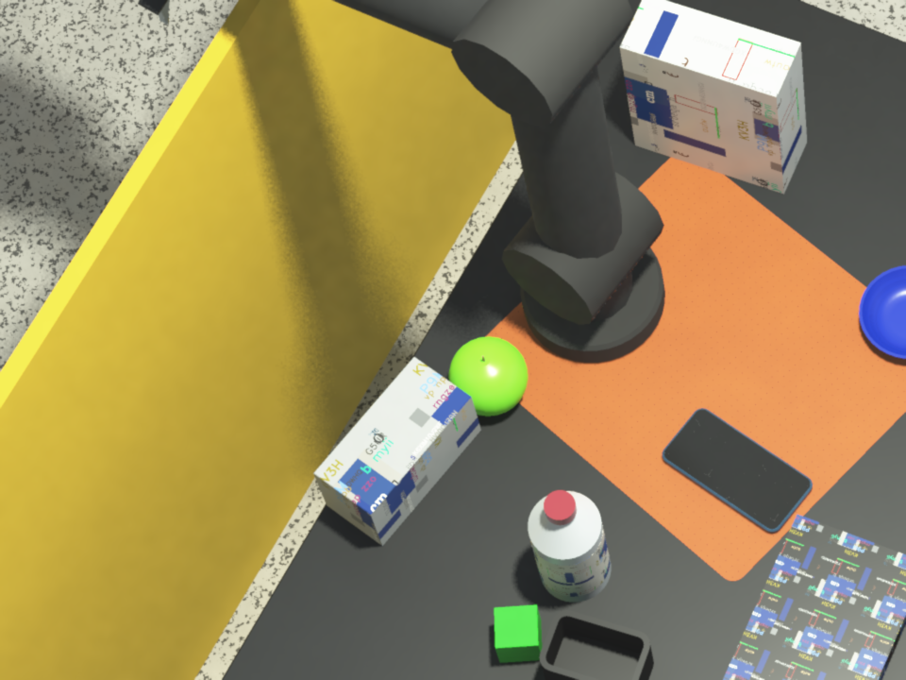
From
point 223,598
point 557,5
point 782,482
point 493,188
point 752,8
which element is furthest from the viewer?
point 493,188

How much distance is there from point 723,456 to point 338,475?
37.7cm

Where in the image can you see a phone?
(737, 470)

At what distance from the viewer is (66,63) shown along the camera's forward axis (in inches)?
169.26

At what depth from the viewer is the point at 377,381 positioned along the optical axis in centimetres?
404.9

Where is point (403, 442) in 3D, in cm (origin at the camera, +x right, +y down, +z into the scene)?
(-4.8, 9.9, 324.0)

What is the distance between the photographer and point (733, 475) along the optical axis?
10.696 feet

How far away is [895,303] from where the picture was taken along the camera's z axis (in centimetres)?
332.2

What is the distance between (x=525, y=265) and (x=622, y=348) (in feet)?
0.507

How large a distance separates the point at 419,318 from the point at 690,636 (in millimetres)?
965

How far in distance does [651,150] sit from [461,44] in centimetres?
59.7

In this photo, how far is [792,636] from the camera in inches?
124.53

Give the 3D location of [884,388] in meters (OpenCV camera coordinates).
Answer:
(0.424, 0.048, 3.289)

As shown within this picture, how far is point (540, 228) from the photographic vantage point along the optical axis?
317.5 cm

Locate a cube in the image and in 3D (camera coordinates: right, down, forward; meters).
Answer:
[517,633], at (0.061, 0.278, 3.183)

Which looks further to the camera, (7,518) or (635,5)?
(635,5)

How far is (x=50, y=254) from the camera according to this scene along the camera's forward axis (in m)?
4.181

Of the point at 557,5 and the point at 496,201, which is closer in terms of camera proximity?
the point at 557,5

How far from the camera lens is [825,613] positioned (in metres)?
3.169
